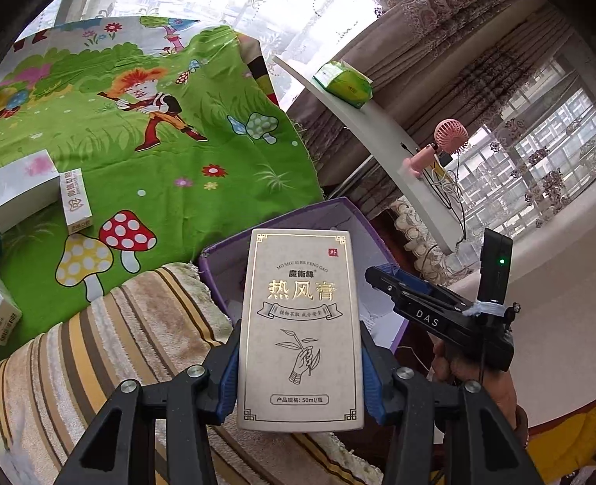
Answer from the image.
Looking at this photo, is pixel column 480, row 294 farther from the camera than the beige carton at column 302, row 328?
Yep.
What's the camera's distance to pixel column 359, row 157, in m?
About 1.23 metres.
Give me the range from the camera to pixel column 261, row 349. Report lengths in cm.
About 9 centimetres.
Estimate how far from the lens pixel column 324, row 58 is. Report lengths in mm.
About 713 millimetres.
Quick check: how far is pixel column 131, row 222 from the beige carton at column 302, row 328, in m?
About 0.21 metres.
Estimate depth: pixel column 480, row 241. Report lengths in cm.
About 133 centimetres.
